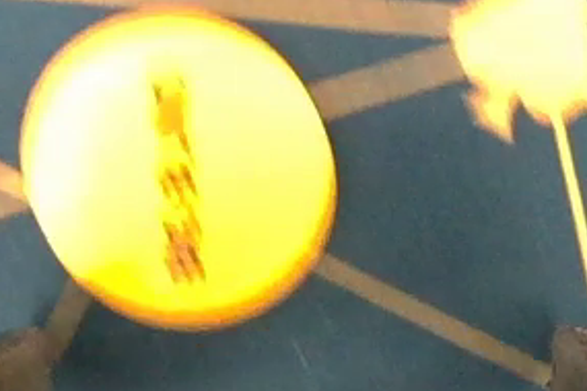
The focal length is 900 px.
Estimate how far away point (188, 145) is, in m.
0.14
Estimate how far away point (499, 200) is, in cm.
14.6
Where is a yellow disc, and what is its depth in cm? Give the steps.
Pixel: (174, 136)
Endpoints: (105, 22), (252, 316)
Apparent size = sqrt((252 - 105)^2 + (316 - 22)^2) = 329 px
Physical size ≈ 5.2 cm
Depth = focal length * physical size / apparent size = 900 * 5.2 / 329 = 14.2 cm
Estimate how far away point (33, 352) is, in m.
0.14
